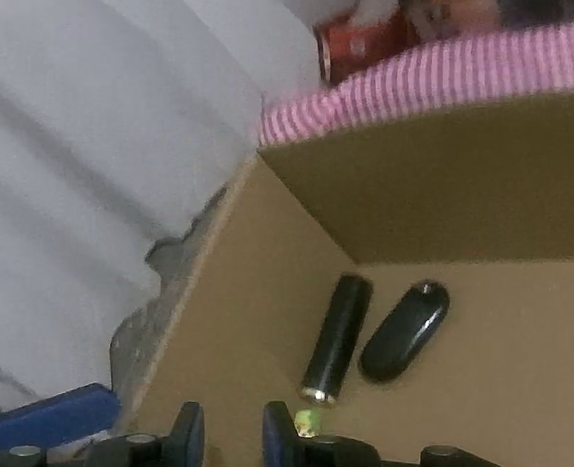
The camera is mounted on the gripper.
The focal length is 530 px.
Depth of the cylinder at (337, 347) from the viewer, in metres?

I'd say 0.290 m.

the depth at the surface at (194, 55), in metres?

Roughly 1.319 m.

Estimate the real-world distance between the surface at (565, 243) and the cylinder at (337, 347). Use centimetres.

Looks like 13.6 cm.

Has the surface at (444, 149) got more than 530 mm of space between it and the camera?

no

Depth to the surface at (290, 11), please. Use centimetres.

I'd say 128.9 cm.

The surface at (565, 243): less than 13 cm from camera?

no

